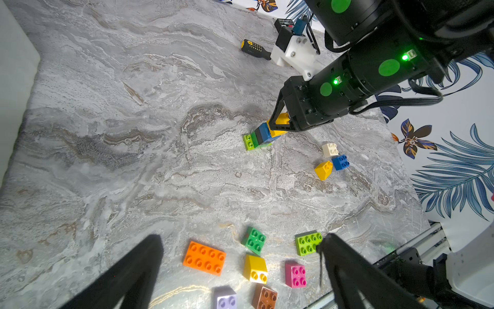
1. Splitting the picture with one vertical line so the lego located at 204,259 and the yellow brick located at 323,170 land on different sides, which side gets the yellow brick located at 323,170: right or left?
Right
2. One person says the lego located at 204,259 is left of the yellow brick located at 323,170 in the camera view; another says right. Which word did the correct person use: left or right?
Left
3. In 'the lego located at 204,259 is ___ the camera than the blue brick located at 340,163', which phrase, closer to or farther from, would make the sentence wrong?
Farther from
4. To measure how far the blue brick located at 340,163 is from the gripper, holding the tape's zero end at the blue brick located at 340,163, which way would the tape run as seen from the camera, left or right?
Left
